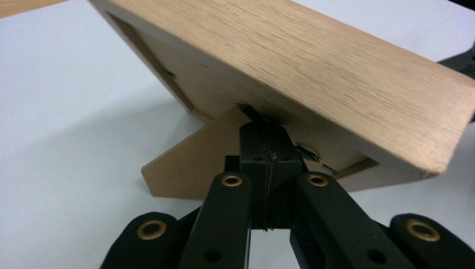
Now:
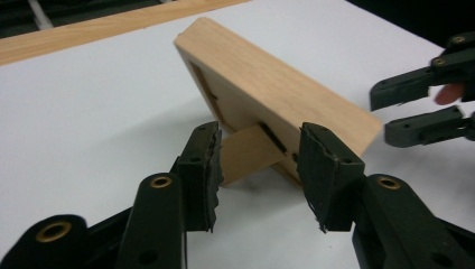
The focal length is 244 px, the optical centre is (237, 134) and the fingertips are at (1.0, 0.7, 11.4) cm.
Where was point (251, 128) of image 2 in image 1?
[230, 111]
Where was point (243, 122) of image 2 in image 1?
[219, 105]
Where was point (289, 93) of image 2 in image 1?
[290, 45]
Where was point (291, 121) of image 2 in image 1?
[299, 95]
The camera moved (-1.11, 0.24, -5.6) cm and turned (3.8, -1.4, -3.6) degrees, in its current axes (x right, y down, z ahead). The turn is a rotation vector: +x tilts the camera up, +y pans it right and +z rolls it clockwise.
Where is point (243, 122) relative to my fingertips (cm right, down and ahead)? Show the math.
In image 1: (219, 105)
Lens distortion: small
Corrected for the turn = (219, 105) rotated by (-3.8, 1.4, 3.6) degrees = (226, 120)
Disparity in x = 226 - 243 = -17 px
Pixels from centre = 226 - 237 = -11 px
Depth = (focal length * move right - pixels from centre * move ahead) / disparity = (244 * (-1.11) - (-11) * (-5.6)) / (-17) = (-270.84 - 61.6) / (-17) = -332.44 / (-17) = 19.6 cm
Right of the camera = (x - centre x) * depth / focal length = (243 - 237) * 19.6 / 244 = 0.5 cm
Down from the camera = (y - centre y) * depth / focal length = (122 - 134) * 19.6 / 244 = -1.0 cm
Offset = (right, down, depth) - fingertips = (0.5, -1.0, 19.6) - (1.0, 0.7, 11.4) = (-0.5, -1.7, 8.2) cm
Between the fingers? no
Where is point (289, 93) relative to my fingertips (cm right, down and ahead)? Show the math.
In image 1: (290, 45)
Lens distortion: small
Corrected for the turn = (290, 45) rotated by (-3.8, 1.4, 3.6) degrees = (300, 66)
Disparity in y = 66 - 93 = -27 px
Pixels from centre = 66 - 134 = -68 px
Depth = (focal length * move down - pixels from centre * move ahead) / disparity = (244 * 0.24 - (-68) * (-5.6)) / (-27) = (58.56 - 380.8) / (-27) = -322.24 / (-27) = 11.9 cm
Right of the camera = (x - centre x) * depth / focal length = (289 - 237) * 11.9 / 244 = 2.5 cm
Down from the camera = (y - centre y) * depth / focal length = (93 - 134) * 11.9 / 244 = -2.0 cm
Offset = (right, down, depth) - fingertips = (2.5, -2.0, 11.9) - (1.0, 0.7, 11.4) = (1.5, -2.7, 0.5) cm
Between the fingers? no
